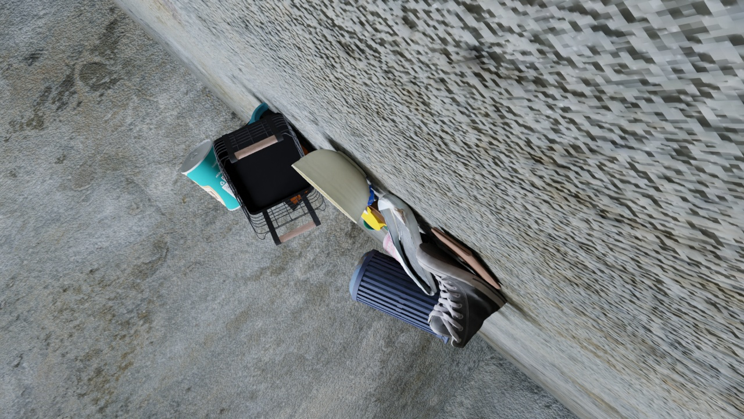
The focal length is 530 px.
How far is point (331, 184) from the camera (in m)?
0.890
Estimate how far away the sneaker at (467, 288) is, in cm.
89.3
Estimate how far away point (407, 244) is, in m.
0.922
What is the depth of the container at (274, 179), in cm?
111.9
